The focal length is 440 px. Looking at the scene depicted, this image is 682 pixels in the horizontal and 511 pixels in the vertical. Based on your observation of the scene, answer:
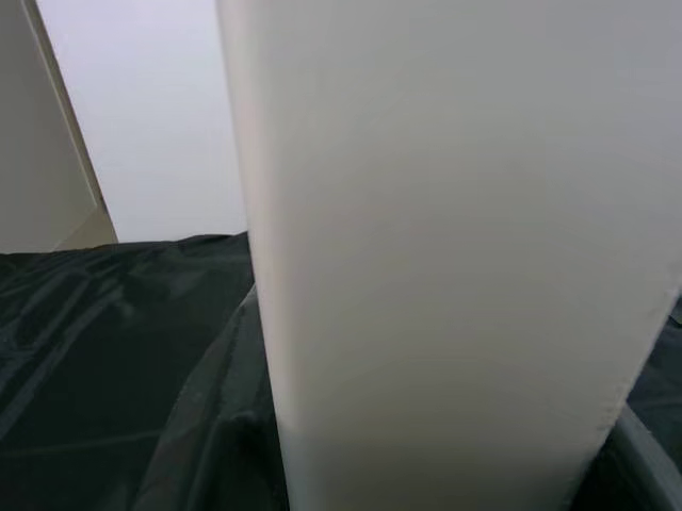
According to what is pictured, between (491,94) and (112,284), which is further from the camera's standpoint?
(112,284)

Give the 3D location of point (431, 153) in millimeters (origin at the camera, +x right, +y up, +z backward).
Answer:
(9, 11, -46)

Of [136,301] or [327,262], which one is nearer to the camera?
[327,262]

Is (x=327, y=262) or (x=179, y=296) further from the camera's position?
(x=179, y=296)

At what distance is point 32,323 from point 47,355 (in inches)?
2.28

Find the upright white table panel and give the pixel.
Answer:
[448, 244]

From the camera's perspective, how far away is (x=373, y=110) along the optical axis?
0.146 ft

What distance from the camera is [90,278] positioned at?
499 mm

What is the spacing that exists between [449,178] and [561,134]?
0.012 metres

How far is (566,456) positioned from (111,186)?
55.3 cm

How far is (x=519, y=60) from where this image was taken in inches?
1.65

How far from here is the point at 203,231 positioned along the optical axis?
54.5cm

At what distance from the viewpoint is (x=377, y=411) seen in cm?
5.5

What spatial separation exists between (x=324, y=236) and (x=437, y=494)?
0.130ft

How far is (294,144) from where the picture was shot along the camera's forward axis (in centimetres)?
4.6

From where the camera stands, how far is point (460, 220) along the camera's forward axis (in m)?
0.050

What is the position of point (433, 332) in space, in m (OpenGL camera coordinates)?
(0.011, -0.010, -0.053)

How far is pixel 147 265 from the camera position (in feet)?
1.708
